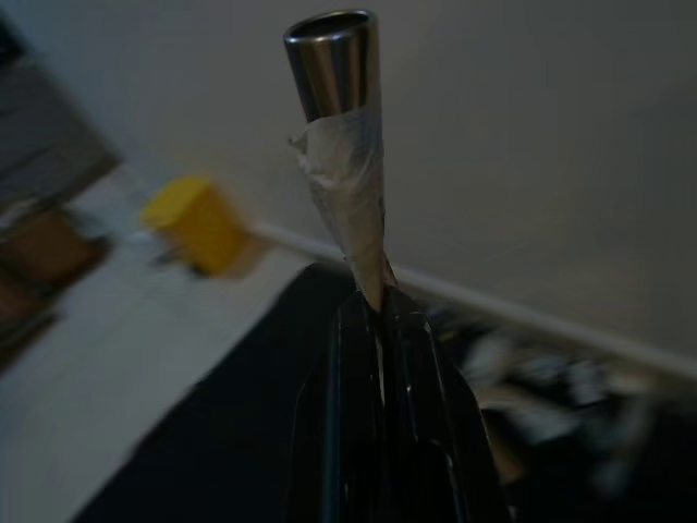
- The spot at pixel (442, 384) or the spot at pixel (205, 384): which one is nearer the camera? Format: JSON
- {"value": "spot at pixel (442, 384)"}
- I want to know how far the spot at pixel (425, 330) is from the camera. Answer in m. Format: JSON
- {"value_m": 0.083}
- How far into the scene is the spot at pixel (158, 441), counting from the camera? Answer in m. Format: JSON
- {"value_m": 0.943}
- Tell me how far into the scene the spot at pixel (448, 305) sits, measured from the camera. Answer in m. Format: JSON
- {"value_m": 0.897}
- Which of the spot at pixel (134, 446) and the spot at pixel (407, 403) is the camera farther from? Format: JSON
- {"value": "spot at pixel (134, 446)"}
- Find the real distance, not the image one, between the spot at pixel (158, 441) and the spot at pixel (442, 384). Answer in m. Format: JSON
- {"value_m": 1.039}
